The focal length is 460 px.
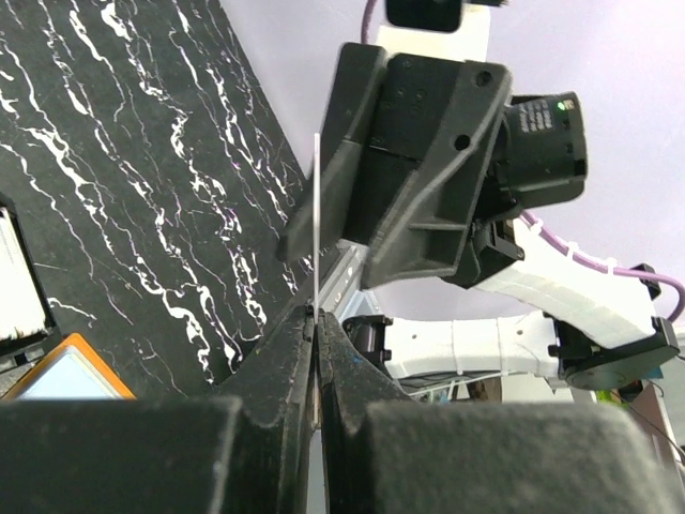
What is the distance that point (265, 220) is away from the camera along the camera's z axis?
0.681 meters

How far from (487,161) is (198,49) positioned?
546 millimetres

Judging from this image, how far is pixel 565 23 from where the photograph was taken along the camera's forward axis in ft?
1.982

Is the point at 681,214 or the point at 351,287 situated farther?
the point at 351,287

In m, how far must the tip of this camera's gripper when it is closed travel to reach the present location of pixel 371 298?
0.776

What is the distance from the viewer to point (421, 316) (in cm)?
91.7

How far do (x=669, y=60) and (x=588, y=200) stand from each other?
0.198 m

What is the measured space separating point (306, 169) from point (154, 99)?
1.051 feet

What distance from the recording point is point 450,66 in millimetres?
227

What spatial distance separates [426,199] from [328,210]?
0.044 meters

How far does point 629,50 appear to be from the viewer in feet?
1.946

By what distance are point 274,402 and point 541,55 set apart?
68.7cm

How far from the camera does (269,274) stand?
654 mm

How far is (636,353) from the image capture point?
17.47 inches

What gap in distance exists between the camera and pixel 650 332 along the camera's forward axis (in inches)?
17.15

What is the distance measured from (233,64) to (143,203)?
12.47 inches

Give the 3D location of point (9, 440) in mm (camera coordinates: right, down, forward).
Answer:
(-23, 13, 30)

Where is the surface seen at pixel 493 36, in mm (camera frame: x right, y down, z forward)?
(205, -298, 636)

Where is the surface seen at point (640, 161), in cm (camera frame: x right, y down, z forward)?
(40.8, -13.1, 64.8)

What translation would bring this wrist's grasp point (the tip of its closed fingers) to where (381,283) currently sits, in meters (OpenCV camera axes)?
(0.025, -0.009, 0.037)

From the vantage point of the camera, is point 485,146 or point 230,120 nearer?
point 485,146

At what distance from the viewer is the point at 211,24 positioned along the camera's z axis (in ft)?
2.201

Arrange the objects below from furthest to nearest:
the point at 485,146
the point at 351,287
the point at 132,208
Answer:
the point at 351,287
the point at 132,208
the point at 485,146

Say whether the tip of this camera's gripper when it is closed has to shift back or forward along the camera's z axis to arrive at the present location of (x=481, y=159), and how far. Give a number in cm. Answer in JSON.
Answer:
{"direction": "forward", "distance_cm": 7.2}

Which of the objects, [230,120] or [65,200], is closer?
[65,200]

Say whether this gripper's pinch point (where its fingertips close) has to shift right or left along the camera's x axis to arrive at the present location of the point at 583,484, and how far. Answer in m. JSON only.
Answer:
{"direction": "right", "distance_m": 0.025}

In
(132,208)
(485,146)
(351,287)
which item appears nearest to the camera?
(485,146)
